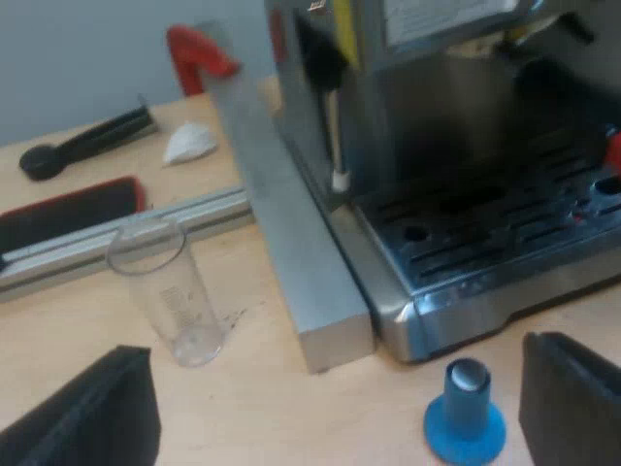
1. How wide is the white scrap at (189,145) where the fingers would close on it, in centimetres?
3.8 centimetres wide.
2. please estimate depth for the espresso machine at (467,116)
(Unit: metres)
Somewhere near 0.460 metres.
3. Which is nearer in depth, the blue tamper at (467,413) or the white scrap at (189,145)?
The blue tamper is nearer.
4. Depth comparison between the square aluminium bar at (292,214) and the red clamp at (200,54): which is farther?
My answer is the red clamp.
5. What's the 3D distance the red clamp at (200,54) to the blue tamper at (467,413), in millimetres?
They're about 503 millimetres apart.
